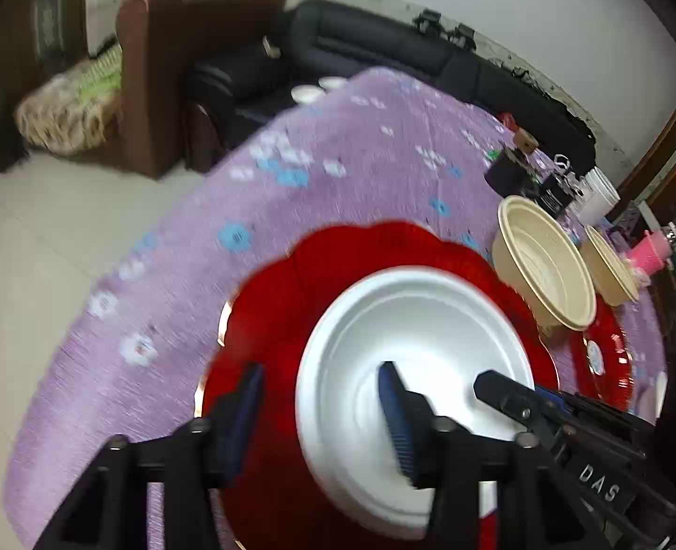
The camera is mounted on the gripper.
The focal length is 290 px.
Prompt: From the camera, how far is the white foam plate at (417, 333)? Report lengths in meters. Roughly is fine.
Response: around 0.15 meters

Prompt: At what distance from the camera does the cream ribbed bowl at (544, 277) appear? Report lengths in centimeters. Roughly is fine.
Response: around 27 centimeters

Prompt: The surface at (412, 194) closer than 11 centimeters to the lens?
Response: no

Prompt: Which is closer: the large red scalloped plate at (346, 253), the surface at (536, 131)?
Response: the large red scalloped plate at (346, 253)

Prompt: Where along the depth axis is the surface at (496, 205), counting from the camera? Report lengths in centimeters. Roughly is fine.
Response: around 31 centimeters

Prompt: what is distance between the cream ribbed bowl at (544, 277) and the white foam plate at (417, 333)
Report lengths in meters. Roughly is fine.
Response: around 0.23 meters

